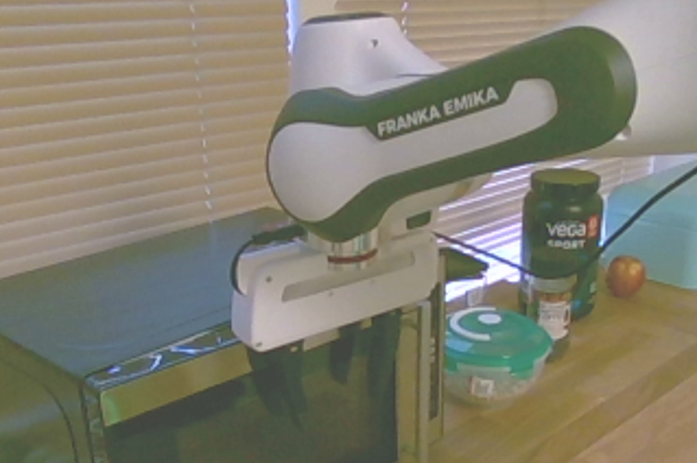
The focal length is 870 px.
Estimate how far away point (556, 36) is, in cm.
45.1
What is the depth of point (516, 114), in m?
0.464
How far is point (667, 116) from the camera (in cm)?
44.4
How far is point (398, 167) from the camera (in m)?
0.516
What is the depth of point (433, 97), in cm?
48.8
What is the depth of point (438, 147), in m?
0.496
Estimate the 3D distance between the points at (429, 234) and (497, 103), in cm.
30.5
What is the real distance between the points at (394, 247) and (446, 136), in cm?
25.8
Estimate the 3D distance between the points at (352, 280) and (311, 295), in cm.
4.3
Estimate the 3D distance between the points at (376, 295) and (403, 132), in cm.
27.6
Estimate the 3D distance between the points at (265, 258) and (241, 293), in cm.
3.5
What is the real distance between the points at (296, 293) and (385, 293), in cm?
9.6
